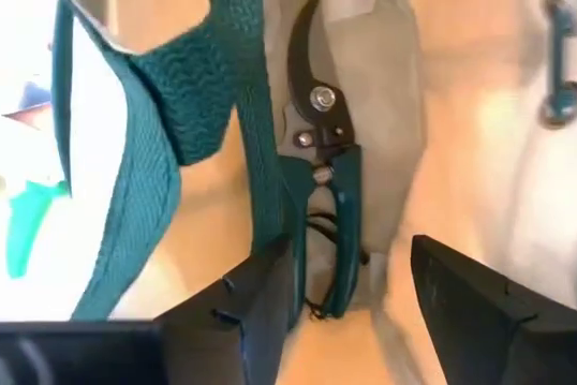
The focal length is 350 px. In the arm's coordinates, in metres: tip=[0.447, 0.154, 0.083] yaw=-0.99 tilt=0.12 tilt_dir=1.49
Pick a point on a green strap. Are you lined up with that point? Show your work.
Green strap: pixel (164, 139)
Going straight down, the gripper lands at: (358, 180)
Error right in the image ≈ -0.046 m
Error up in the image ≈ 0.036 m
Image right, in the arm's axes = (cos(yaw), sin(yaw)) = (cos(-0.99), sin(-0.99)) = (0.549, -0.836)
Image up, in the arm's axes = (-sin(yaw), cos(yaw)) = (0.836, 0.549)
Move = error right · image right + error up · image up = -0.046 · (0.549, -0.836) + 0.036 · (0.836, 0.549) = (0.005, 0.058) m
New position = tip + move = (0.447, 0.154) + (0.005, 0.058) = (0.452, 0.212) m
Length of the move = √(0.005² + 0.058²) = 0.058 m
Lined up (within 0.02 m)? 0.058 ≥ 0.02, so no
